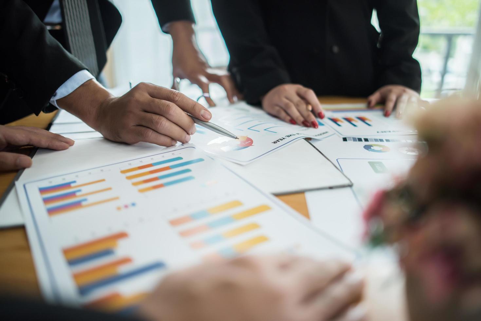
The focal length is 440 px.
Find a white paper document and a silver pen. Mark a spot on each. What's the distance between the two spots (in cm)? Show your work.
White paper document: pixel (151, 224), depth ≈ 35.0 cm
Silver pen: pixel (206, 123), depth ≈ 51.6 cm
Offset across the image ≈ 10.0 cm
Depth offset = 51.6 - 35.0 = 16.6 cm
Distance = √(offset across the image² + depth offset²) = √(10.0² + 16.6²) = 19.4 cm
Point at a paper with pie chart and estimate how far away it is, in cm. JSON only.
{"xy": [251, 133], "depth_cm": 54.5}
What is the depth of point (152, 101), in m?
0.51
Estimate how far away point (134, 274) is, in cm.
30.7
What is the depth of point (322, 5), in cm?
72.9
